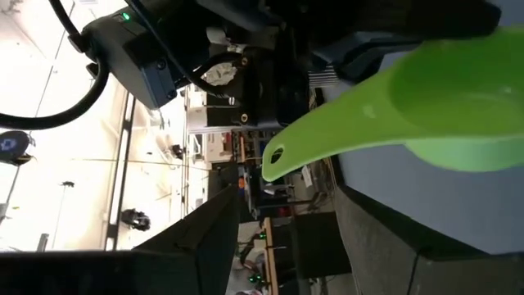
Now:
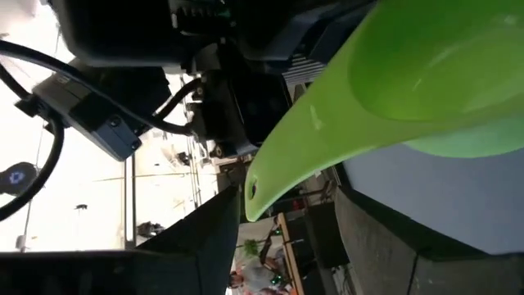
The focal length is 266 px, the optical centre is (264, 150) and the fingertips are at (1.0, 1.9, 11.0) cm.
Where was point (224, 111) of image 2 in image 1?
[260, 86]
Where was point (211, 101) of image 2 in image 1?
[253, 72]
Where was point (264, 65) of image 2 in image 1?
[308, 60]
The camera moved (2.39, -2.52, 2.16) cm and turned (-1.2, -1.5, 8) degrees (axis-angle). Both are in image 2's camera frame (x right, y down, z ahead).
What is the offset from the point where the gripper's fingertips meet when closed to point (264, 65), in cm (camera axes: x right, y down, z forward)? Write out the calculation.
In image 1: (308, 60)
Lens distortion: small
With the camera's turn undone = (308, 60) rotated by (1.2, 1.5, -8) degrees = (302, 48)
Shift in x = 302 - 264 = 38 px
Pixels from centre = 302 - 264 = 38 px
Depth = (focal length · move right - pixels from centre · move ahead) / shift = (266 · 2.39 - 38 · 2.16) / 38 = (635.74 - 82.08) / 38 = 553.66 / 38 = 14.6 cm
Right of the camera = (x - centre x) · depth / focal length = (264 - 264) · 14.6 / 266 = 0.0 cm
Down from the camera = (y - centre y) · depth / focal length = (65 - 150) · 14.6 / 266 = -4.7 cm
Offset = (right, down, depth) - fingertips = (0.0, -4.7, 14.6) - (1.0, 1.9, 11.0) = (-1.0, -6.6, 3.6) cm
Would the fingertips close on that exact spot? no
